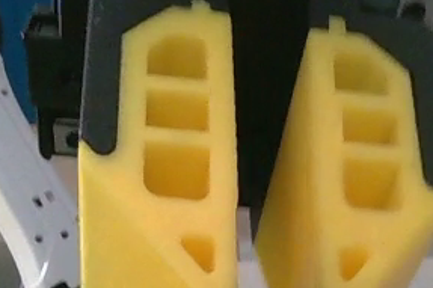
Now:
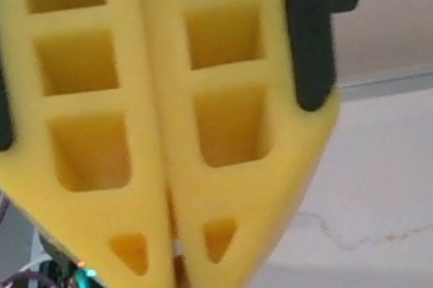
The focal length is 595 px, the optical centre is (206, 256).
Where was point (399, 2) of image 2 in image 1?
hidden
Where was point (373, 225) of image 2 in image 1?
out of view
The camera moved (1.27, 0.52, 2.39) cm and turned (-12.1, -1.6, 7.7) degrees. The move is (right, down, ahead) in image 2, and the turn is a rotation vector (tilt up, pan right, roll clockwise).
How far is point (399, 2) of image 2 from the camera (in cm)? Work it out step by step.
In image 1: hidden, so can't triangulate
Depth by eye ≈ 67.1 cm
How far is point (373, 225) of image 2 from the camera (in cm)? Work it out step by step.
In image 1: out of view, so can't triangulate
Depth by eye ≈ 52.5 cm
